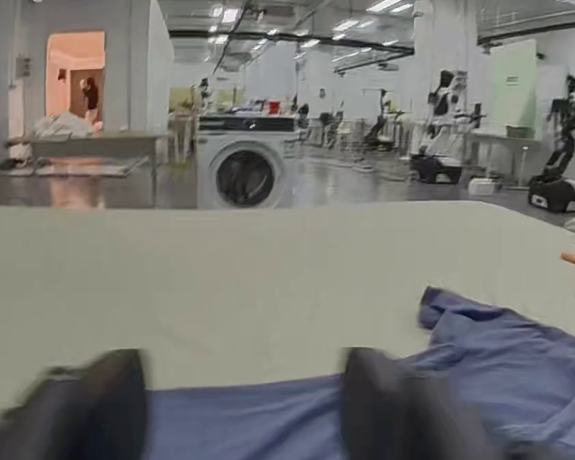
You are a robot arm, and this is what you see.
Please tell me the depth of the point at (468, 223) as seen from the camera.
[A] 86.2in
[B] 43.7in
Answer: B
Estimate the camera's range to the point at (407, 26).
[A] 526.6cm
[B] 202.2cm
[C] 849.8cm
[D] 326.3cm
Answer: C
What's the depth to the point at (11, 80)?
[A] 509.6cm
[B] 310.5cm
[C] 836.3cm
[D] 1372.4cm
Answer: A
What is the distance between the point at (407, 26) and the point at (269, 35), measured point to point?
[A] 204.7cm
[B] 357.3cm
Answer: B
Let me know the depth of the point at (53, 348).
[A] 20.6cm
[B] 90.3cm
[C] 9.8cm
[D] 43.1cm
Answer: D
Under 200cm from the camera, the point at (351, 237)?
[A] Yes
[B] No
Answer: A
